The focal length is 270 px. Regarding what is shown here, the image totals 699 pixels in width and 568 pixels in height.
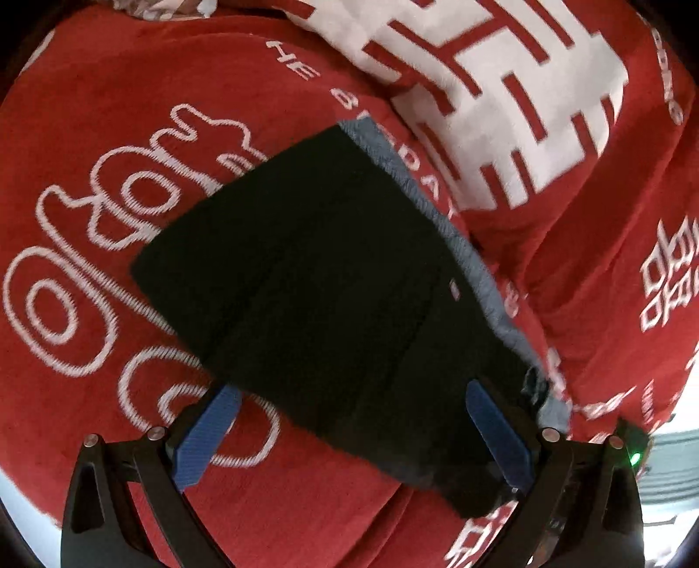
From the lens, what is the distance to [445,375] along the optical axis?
0.560 feet

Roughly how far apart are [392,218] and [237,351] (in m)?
0.11

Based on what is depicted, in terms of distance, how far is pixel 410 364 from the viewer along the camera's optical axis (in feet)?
0.48

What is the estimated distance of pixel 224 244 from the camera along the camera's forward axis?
0.09m

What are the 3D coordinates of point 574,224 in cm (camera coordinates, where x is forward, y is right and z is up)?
(24.9, 28.5, 9.4)

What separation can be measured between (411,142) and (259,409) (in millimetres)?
287

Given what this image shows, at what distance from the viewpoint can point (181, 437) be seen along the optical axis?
0.06 m

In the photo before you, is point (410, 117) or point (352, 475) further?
point (410, 117)

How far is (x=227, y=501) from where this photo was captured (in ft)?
0.32

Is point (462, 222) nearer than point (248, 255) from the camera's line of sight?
No

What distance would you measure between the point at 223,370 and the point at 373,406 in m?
0.07

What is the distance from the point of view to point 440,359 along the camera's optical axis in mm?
169

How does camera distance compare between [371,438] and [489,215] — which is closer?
[371,438]

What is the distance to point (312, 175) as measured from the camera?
0.417 ft

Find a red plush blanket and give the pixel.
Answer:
(109,109)

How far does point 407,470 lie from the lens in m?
0.14

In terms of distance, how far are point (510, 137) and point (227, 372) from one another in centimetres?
29.8

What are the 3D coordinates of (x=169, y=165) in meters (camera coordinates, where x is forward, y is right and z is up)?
(0.103, -0.094, 0.068)
